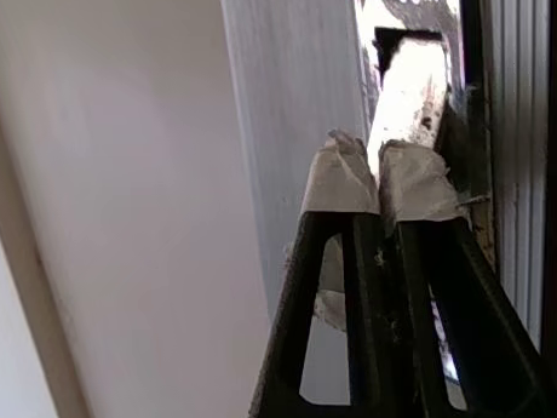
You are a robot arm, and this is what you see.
Estimate the distance from the camera to the point at [231, 304]. Report lengths in centimeters. Number only. 56.8
which one closer to camera, the point at [104, 234] or the point at [213, 152]? point at [213, 152]
I'm wondering how far the point at [149, 292] is from the point at [201, 182]. Report lengths in centimeters. Number only. 15.9
I need to know: is the point at [211, 89] over 70 centimetres from the camera? No.
What distance separates the point at [222, 270] from the camera? Report lengths in centimeters. Number only. 55.5
What is the depth value of the point at [201, 182]? Report lengths in centimeters. Number only. 52.5
From the camera's point of view, is the point at [149, 292] more than 40 centimetres away? Yes.
How far off is the point at [104, 234] from the point at [213, 152]? Report lengths in centimeters. Number only. 19.6
